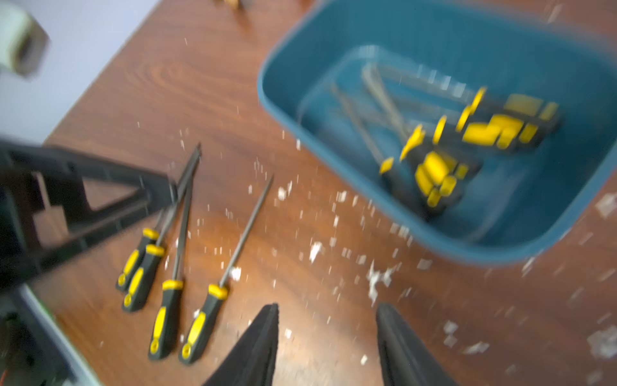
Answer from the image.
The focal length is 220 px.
Question: Note to self: check how much farther point (117, 102) is from the camera than the table at (138, 341).
Answer: 173 millimetres

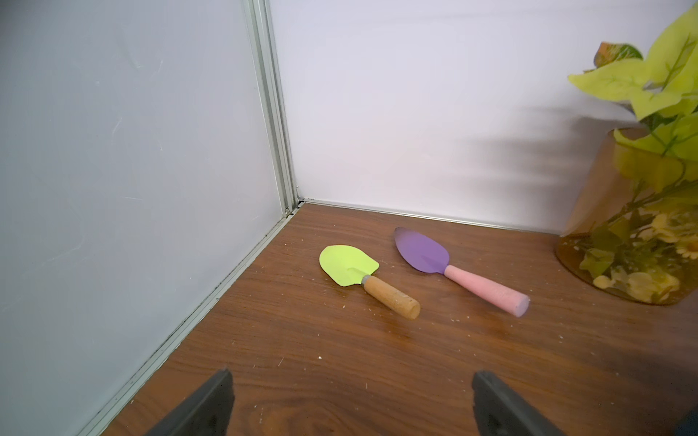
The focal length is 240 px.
Question: Note to self: check how much farther point (572, 136) is from the camera than the amber plant jar at (634, 226).
Answer: 96 millimetres

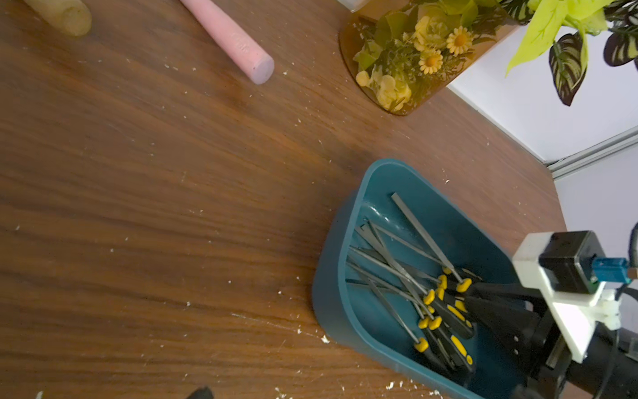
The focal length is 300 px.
Question: Note to self: check how much farther point (410, 124) is from the camera than the files at (398, 267).
Answer: 132 millimetres

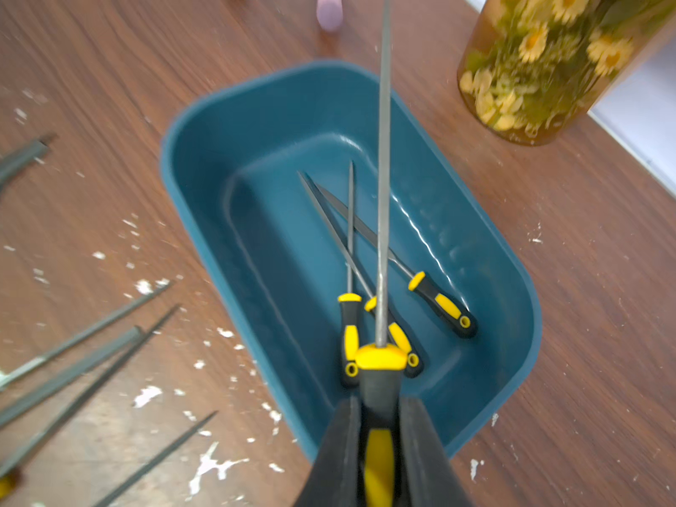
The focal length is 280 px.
Question: Note to self: check how much farther point (170, 223) is from the camera than point (398, 433).
Answer: 158 millimetres

